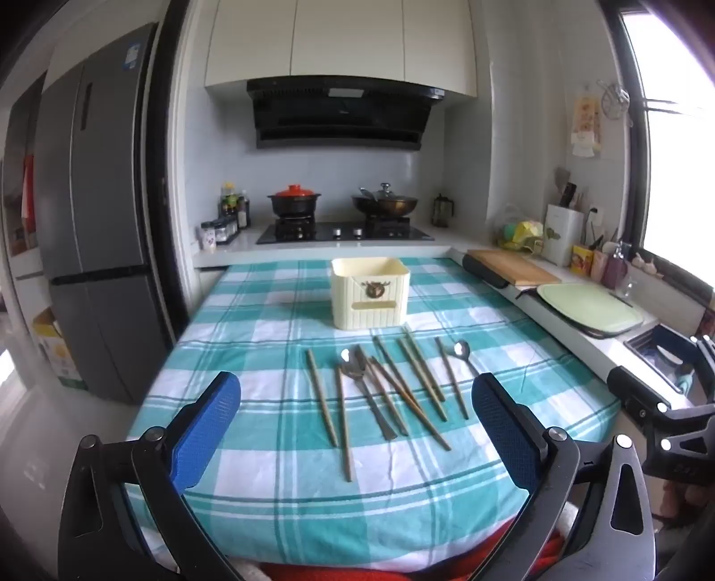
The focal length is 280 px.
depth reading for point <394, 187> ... 149.8 centimetres
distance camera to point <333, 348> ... 53.6 centimetres
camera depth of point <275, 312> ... 66.2 centimetres
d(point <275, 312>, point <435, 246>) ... 69.8 centimetres
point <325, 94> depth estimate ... 102.0 centimetres
